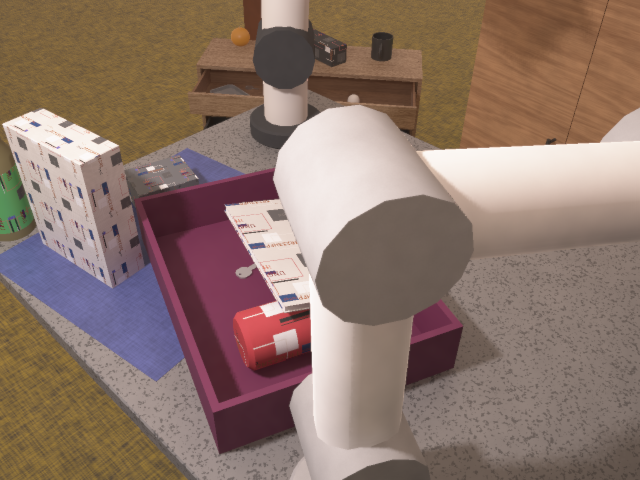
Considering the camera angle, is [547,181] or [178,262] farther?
[178,262]

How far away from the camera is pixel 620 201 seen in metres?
0.415

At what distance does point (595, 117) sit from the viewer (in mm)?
1498

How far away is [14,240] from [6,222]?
3.5cm

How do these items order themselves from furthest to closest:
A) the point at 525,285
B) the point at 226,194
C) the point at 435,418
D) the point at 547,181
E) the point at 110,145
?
the point at 226,194, the point at 525,285, the point at 110,145, the point at 435,418, the point at 547,181

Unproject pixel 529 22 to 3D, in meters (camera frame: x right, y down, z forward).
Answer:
(0.511, -0.531, 1.539)

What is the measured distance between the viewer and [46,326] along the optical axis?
843mm

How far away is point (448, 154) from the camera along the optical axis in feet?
1.295

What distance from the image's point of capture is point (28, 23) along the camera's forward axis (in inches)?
152.57

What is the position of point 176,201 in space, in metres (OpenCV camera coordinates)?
(-0.213, -0.057, 0.938)

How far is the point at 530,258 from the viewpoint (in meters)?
0.943

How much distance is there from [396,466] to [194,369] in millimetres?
287

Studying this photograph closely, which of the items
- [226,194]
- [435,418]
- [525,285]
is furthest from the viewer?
[226,194]

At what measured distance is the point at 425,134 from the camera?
2.896m

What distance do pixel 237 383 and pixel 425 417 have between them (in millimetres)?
224

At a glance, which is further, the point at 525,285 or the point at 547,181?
the point at 525,285

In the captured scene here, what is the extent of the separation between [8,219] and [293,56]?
0.520m

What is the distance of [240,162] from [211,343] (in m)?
0.433

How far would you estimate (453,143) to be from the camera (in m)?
2.838

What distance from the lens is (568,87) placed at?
59.99 inches

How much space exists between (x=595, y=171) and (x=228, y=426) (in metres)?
0.441

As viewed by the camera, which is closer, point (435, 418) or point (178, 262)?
point (435, 418)

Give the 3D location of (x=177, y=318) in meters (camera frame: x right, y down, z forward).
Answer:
(-0.167, 0.092, 0.741)
